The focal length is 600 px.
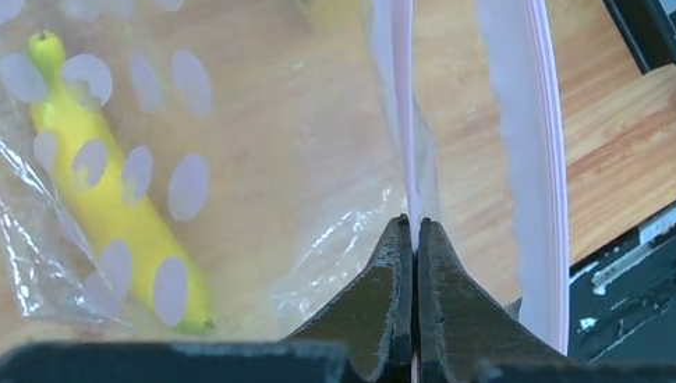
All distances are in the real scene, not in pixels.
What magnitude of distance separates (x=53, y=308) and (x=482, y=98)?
0.297 meters

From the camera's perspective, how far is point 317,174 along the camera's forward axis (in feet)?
1.287

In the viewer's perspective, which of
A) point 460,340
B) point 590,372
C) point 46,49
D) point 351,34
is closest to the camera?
point 590,372

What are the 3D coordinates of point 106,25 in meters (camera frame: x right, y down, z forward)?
(-0.134, -0.098, 0.369)

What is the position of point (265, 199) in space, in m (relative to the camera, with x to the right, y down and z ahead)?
(-0.043, 0.005, 0.384)

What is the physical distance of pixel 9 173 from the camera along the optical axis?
0.355 meters

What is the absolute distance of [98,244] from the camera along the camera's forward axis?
0.360m

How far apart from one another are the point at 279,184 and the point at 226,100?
0.061 meters

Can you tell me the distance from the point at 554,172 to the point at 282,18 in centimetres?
29.7

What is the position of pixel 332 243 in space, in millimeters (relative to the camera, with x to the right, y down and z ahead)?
(-2, 32, 391)

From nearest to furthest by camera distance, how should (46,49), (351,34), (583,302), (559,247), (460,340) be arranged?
1. (460,340)
2. (559,247)
3. (46,49)
4. (351,34)
5. (583,302)

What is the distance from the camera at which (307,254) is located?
1.270 feet

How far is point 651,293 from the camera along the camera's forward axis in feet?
1.483

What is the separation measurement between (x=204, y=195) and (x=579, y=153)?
0.273 meters

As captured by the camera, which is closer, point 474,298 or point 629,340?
point 474,298

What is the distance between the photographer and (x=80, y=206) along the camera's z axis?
360 millimetres

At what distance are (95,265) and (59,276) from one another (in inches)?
0.75

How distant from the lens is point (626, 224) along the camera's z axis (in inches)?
17.66

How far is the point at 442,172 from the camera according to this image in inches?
16.30

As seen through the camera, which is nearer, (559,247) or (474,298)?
(474,298)

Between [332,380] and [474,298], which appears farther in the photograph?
[474,298]

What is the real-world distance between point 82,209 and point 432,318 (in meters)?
0.314

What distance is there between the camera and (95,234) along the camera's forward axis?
36.0 centimetres
